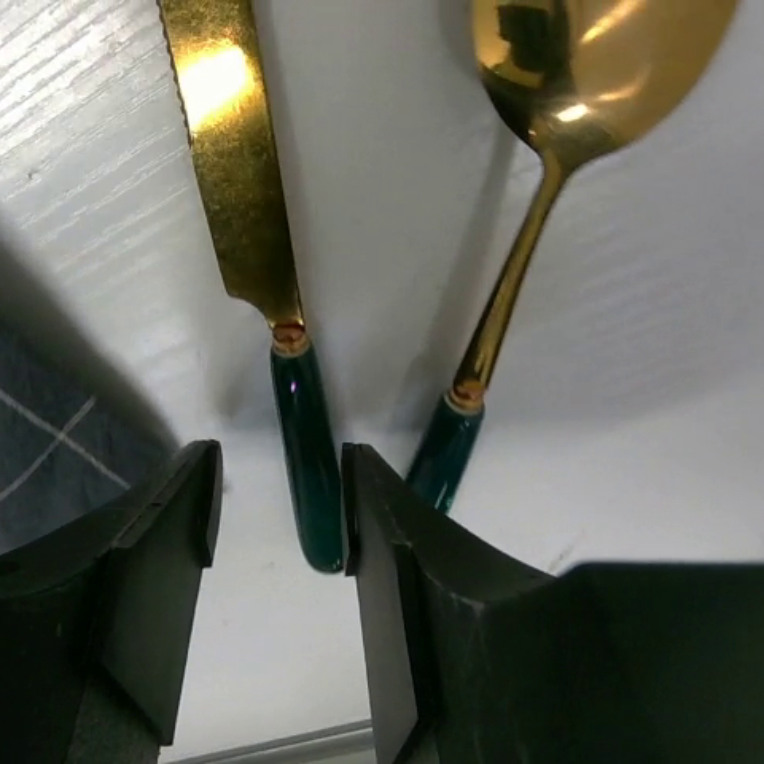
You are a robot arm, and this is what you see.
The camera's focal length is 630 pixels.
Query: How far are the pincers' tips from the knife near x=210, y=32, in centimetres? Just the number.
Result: 9.0
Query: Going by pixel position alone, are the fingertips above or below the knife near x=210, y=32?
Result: below
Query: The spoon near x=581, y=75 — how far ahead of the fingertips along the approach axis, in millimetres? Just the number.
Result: 18
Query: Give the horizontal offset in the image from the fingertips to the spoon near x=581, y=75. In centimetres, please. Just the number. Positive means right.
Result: 4.9
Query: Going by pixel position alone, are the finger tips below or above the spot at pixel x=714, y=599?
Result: above
